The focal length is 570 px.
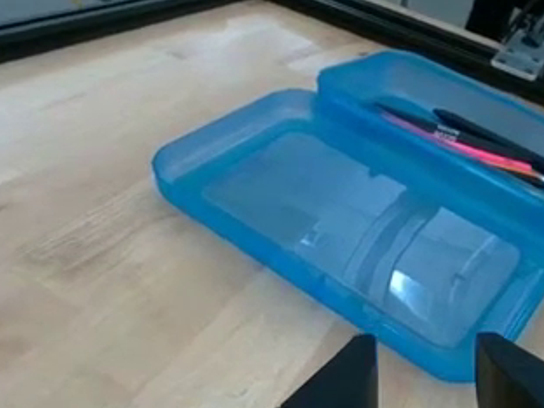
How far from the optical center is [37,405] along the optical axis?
0.217 m

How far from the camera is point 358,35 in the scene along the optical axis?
64.8 cm

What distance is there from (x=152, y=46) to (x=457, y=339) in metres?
0.375

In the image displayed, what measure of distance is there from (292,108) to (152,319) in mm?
206

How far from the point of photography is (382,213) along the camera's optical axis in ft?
1.131

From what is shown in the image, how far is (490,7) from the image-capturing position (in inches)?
38.29

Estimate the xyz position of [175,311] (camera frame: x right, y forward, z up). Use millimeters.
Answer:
(-43, 264, -49)

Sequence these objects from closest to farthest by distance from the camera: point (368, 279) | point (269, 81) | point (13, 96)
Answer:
point (368, 279), point (13, 96), point (269, 81)

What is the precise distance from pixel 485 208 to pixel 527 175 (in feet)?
0.264

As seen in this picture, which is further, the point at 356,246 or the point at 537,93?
the point at 537,93

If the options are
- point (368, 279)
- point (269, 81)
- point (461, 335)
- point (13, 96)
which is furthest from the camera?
point (269, 81)

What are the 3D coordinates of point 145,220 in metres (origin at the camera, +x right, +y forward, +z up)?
(-0.065, 0.316, -0.010)

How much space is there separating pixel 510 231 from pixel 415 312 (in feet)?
0.348

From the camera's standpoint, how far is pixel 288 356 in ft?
0.813

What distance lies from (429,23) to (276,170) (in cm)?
43.0

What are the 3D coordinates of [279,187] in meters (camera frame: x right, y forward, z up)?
(0.006, 0.352, 0.010)

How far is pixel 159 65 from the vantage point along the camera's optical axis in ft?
1.597

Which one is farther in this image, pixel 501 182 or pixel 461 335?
pixel 501 182

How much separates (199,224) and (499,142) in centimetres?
26.4

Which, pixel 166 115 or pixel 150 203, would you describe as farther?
pixel 166 115

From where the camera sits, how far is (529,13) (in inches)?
22.54

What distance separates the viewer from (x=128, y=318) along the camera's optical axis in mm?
257

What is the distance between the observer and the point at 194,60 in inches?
20.04
